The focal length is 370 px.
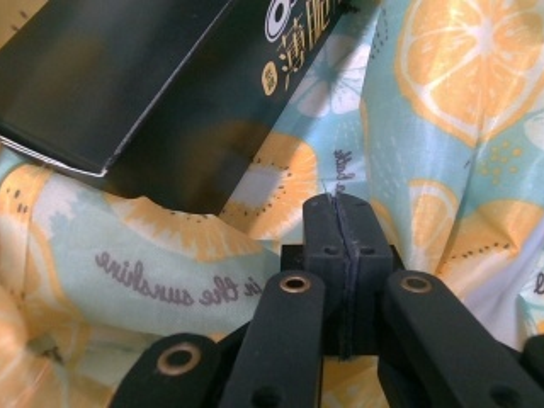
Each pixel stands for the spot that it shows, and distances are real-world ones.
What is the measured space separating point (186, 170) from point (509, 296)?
0.095m

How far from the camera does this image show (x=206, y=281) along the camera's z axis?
7.8 centimetres

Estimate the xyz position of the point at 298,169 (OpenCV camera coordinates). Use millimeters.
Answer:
(9, -12, 127)

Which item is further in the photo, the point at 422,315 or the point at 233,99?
the point at 233,99

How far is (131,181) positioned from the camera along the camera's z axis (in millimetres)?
85

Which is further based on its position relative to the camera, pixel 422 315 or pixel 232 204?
pixel 232 204

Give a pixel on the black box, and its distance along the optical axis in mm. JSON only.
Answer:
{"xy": [106, 77], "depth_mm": 86}

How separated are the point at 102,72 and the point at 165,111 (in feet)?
0.059

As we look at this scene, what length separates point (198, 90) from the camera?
0.297 feet

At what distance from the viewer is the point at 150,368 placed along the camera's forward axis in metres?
0.056

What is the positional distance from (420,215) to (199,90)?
61 millimetres

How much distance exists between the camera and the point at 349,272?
78 mm

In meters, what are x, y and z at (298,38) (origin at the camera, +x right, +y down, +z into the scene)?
(0.009, -0.055, 0.122)

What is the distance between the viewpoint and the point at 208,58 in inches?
3.51

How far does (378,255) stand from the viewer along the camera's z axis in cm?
7.6

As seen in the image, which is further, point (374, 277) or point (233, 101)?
point (233, 101)

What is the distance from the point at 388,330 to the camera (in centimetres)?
7.4

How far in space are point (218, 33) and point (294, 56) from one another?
43 millimetres
